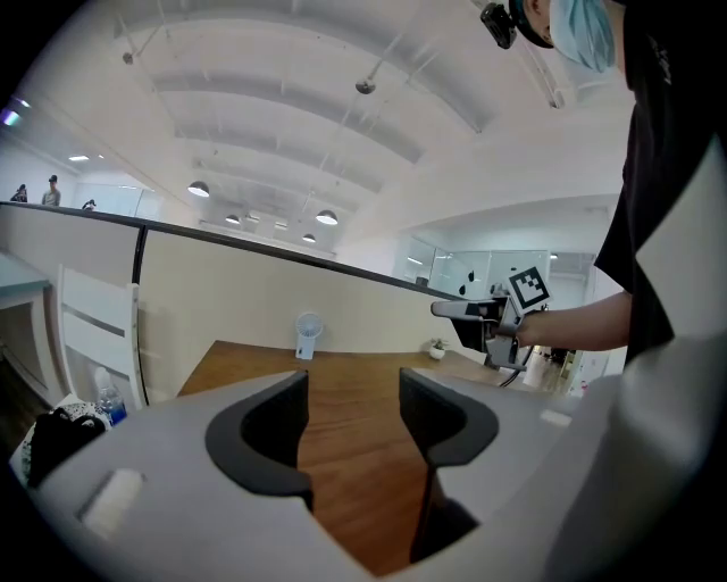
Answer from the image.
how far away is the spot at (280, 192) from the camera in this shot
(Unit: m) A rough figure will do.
Estimated at 4.5 meters.
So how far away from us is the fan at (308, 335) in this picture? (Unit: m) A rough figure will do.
Around 0.4 meters.
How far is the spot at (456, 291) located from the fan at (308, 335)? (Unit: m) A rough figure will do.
About 4.3 meters, straight-line.
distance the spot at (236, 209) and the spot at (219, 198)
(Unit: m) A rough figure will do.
0.8 meters or so.
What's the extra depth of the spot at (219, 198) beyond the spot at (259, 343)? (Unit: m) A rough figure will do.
4.0 meters, approximately.
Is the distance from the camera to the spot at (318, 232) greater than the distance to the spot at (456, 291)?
Yep
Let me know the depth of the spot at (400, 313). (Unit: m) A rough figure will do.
About 0.6 meters.
